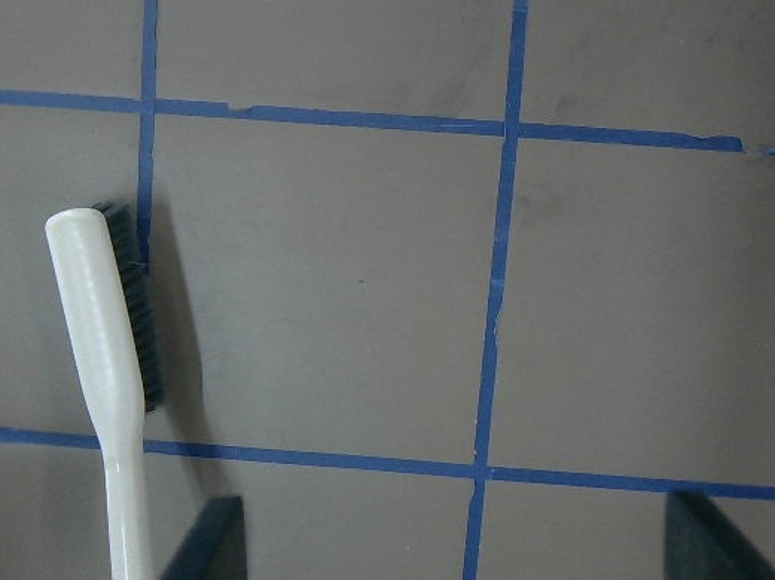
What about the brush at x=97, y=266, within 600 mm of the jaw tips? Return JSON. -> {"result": true}
